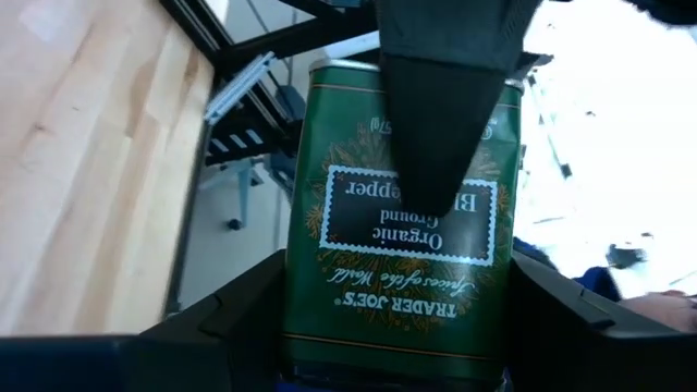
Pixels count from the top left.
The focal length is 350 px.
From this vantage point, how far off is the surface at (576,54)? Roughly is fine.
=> 365 cm
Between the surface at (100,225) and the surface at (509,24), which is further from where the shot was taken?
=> The surface at (100,225)
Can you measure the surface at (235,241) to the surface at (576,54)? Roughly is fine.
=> 385 cm
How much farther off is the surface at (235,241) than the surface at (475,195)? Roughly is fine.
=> 188 cm
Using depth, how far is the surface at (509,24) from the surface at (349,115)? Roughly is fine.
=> 4 cm
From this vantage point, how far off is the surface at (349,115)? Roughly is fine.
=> 9 cm
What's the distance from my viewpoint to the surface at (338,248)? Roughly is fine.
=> 9 cm
